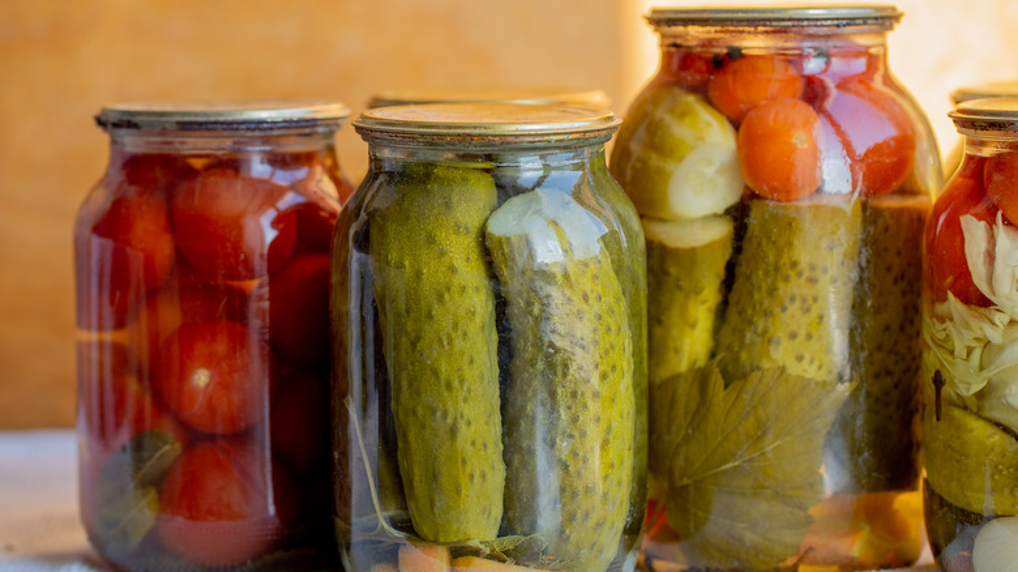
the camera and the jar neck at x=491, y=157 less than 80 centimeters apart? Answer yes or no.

yes

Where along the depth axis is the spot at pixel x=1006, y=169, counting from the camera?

57.5 centimeters or so.

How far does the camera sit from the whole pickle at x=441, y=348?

Looks like 56.0 centimeters.

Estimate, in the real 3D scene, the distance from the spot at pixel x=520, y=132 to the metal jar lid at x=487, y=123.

About 1.1 centimeters.

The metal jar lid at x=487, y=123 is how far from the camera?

Depth: 55.4 centimeters.

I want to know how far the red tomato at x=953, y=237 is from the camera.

Close to 58.8 centimeters.

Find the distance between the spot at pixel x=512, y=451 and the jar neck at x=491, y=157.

9.8 centimeters

